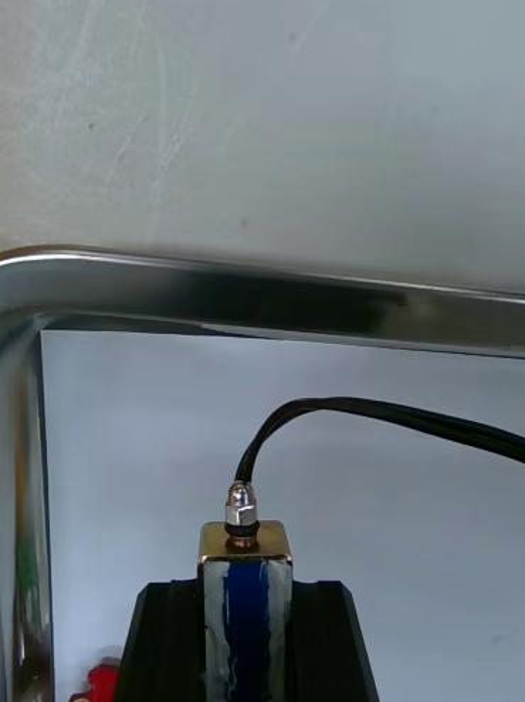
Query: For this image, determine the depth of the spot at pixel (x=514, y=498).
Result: The depth is 16.5 cm.
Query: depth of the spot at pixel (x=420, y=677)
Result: Looks like 18.8 cm.
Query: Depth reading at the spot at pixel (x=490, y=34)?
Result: The spot at pixel (x=490, y=34) sits about 12.2 cm away.
